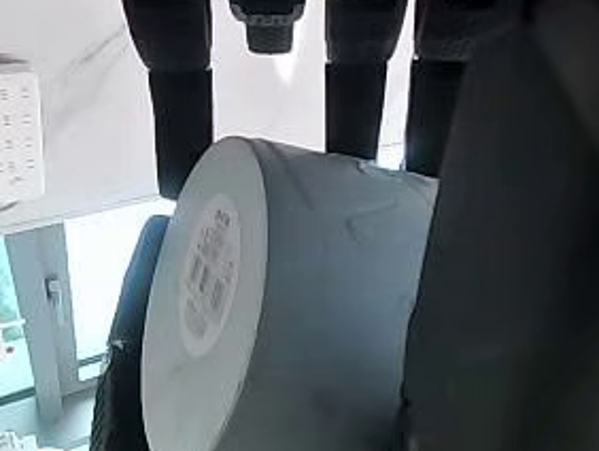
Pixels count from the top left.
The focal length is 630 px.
What's the straight distance from the point at (217, 169) over to the cup seen at (277, 313)? Give it in mm. Answer in a sentence. They're about 33 millimetres apart.
Guess how far the cup seen at (277, 313) is from the lens. Give it in mm. Tell me briefly. About 84 millimetres.
For this image, determine the depth of the point at (277, 239). Give it in mm. Answer in a sentence. I'd estimate 86 millimetres.
Work out how far the point at (419, 332) is from the point at (277, 239). Give it in mm. Answer in a sentence. It comes to 25 millimetres.
